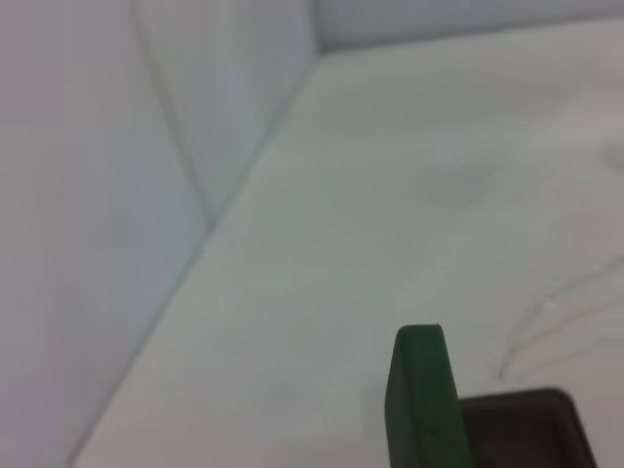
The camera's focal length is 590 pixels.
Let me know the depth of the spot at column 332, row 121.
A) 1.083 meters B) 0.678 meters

B)

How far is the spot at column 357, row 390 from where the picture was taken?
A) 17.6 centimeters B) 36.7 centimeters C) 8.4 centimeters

B)

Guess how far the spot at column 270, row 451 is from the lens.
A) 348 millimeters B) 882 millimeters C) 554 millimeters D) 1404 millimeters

A)

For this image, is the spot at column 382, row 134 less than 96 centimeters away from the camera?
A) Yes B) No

A)

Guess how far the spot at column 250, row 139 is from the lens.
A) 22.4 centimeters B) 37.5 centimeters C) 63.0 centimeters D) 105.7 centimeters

C)

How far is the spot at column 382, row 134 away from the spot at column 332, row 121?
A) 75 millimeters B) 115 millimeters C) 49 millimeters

A)

